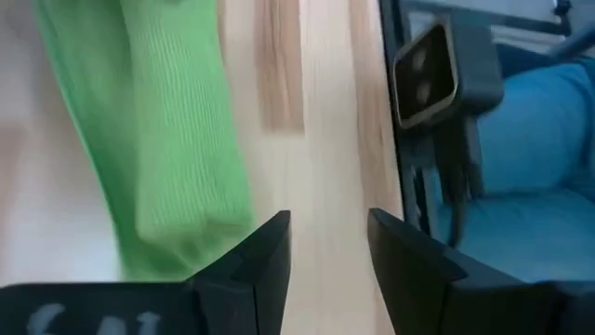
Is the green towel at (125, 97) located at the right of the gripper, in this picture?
No.
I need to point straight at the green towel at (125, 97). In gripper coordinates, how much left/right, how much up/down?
Left: 94 mm, then up: 40 mm.
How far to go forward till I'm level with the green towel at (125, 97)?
49 mm.
